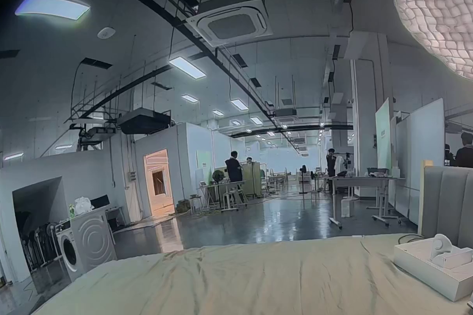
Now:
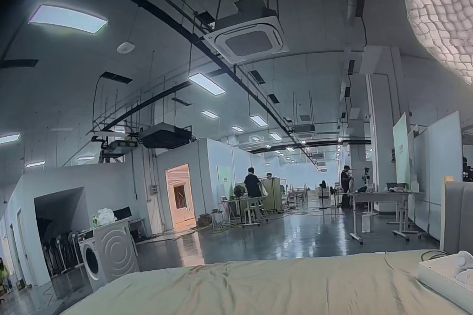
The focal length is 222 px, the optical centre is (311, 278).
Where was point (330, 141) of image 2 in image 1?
[312, 126]
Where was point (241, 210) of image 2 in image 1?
[220, 196]
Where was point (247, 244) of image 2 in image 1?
[226, 230]
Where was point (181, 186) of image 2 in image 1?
[159, 172]
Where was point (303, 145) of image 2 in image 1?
[284, 129]
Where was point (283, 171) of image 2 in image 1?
[263, 156]
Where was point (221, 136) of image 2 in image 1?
[201, 120]
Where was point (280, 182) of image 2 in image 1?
[260, 167]
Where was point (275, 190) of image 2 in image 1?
[255, 174]
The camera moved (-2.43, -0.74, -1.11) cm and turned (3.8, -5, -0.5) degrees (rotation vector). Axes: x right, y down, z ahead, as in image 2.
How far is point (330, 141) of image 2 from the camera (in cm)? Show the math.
In image 1: (312, 126)
Lens distortion: too large to triangulate
Depth by eye ~ 619.4 cm
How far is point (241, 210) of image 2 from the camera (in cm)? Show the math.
In image 1: (220, 196)
Lens distortion: too large to triangulate
Depth by eye ~ 612.7 cm
